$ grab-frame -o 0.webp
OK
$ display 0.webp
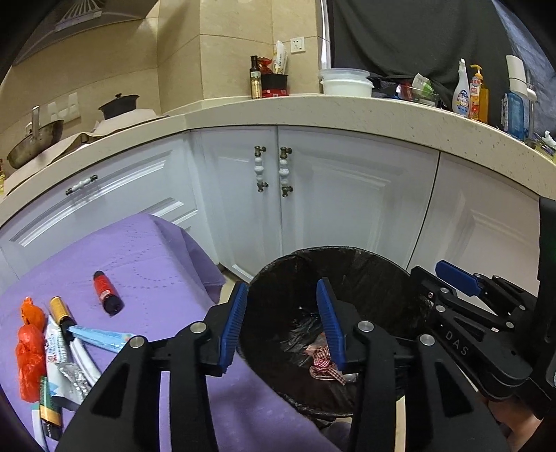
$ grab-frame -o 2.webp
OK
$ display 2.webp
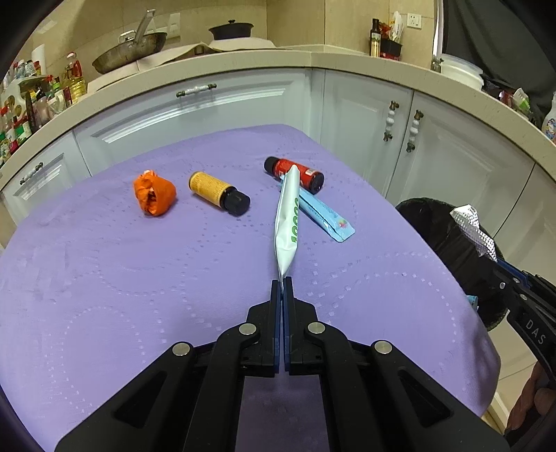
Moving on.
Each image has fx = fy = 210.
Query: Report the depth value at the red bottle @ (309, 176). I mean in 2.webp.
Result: about 20.5 centimeters
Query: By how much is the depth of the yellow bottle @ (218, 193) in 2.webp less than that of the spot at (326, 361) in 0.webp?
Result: 11.5 centimeters
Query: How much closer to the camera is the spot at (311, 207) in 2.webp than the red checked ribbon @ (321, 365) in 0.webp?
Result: 11.2 centimeters
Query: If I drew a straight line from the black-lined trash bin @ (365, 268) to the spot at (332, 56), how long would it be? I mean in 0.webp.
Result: about 102.2 centimeters
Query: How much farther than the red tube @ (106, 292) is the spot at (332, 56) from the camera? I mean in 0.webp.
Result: about 59.3 centimeters
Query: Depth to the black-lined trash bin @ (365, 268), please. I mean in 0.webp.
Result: about 34.3 centimeters
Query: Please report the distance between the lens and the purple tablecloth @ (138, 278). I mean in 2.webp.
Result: about 14.9 centimeters
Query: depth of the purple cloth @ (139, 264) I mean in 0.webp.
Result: about 23.0 centimeters
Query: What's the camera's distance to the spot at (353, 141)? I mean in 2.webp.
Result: about 62.7 centimeters
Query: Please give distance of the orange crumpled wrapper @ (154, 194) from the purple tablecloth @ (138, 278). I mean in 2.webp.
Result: about 8.9 centimeters
